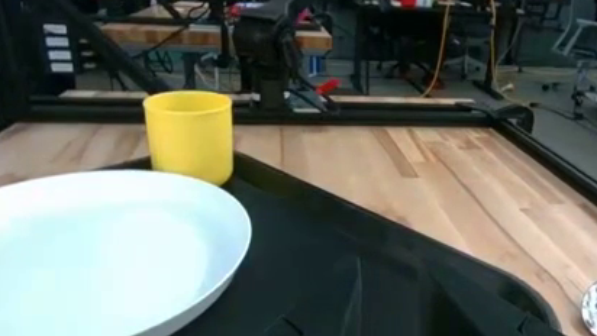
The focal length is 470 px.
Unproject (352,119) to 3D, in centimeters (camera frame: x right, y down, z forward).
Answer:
(8.8, -7.6, 74.7)

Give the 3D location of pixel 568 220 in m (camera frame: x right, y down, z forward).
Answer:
(0.288, 0.055, 0.467)

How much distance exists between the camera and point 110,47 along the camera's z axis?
0.735 meters

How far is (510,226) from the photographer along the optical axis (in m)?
0.456

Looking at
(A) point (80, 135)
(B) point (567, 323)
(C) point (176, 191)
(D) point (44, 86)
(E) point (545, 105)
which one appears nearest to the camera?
(B) point (567, 323)

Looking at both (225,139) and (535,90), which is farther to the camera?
(535,90)

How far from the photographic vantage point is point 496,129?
2.432 feet

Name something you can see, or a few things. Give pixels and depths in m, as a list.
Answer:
- tray [371, 257]: 0.405 m
- plate [52, 270]: 0.383 m
- cup [189, 132]: 0.486 m

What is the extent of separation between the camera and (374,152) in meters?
0.635

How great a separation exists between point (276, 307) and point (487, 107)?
580mm

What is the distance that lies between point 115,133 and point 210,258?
0.378 metres

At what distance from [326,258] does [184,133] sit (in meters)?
0.193

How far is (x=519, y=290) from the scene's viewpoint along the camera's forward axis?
13.04 inches

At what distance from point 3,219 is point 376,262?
0.327 m

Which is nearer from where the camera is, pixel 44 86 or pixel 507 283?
pixel 507 283

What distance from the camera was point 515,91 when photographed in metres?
4.139

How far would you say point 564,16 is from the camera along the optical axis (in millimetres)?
4274

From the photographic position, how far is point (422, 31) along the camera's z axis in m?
3.655
